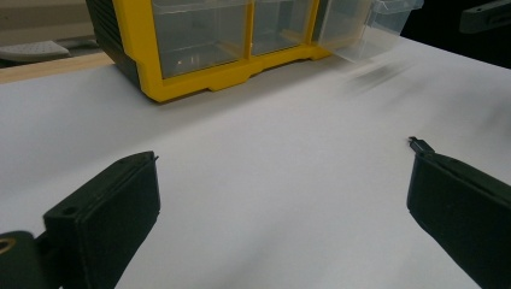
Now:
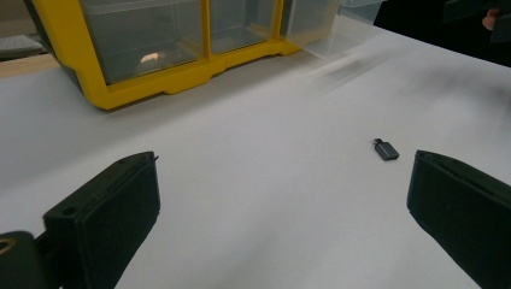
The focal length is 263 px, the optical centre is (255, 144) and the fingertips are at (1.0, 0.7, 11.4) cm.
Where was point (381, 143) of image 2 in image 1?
[416, 141]
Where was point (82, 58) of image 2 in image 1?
[146, 52]
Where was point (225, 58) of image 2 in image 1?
[263, 59]
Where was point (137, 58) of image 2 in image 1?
[184, 57]
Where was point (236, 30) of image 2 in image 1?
[269, 35]
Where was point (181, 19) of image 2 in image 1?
[221, 23]
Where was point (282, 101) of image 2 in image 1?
[317, 101]
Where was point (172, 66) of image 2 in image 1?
[216, 65]
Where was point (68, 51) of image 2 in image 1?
[136, 45]
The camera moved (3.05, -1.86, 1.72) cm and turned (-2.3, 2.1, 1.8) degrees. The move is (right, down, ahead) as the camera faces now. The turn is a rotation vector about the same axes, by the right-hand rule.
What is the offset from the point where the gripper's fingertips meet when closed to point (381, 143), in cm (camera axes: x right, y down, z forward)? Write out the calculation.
Same point in image 1: (416, 141)
Lens distortion: small
With the camera's turn undone = (416, 141) rotated by (2.3, -2.1, -1.8) degrees = (403, 126)
Disparity in x = 403 - 381 = 22 px
Pixels from centre = 403 - 255 = 148 px
Depth = (focal length * move right - pixels from centre * move ahead) / disparity = (263 * 3.05 - 148 * 1.72) / 22 = (802.15 - 254.56) / 22 = 547.59 / 22 = 24.9 cm
Right of the camera = (x - centre x) * depth / focal length = (381 - 255) * 24.9 / 263 = 11.9 cm
Down from the camera = (y - centre y) * depth / focal length = (143 - 144) * 24.9 / 263 = -0.1 cm
Offset = (right, down, depth) - fingertips = (11.9, -0.1, 24.9) - (1.0, 0.7, 11.4) = (10.9, -0.8, 13.5) cm
Is that point where the fingertips would close? no
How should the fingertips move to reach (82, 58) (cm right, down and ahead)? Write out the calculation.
Same point in image 1: (146, 52)
Lens distortion: small
With the camera's turn undone = (146, 52) rotated by (2.3, -2.1, -1.8) degrees = (130, 42)
Disparity in x = 130 - 82 = 48 px
Pixels from centre = 130 - 255 = -125 px
Depth = (focal length * move right - pixels from centre * move ahead) / disparity = (263 * 3.05 - (-125) * 1.72) / 48 = (802.15 - (-215)) / 48 = 1017.15 / 48 = 21.2 cm
Right of the camera ~ -14.2 cm
Down from the camera ~ -7.1 cm
Offset = (right, down, depth) - fingertips = (-14.2, -7.1, 21.2) - (1.0, 0.7, 11.4) = (-15.2, -7.8, 9.8) cm
Is that point where the fingertips would close? no
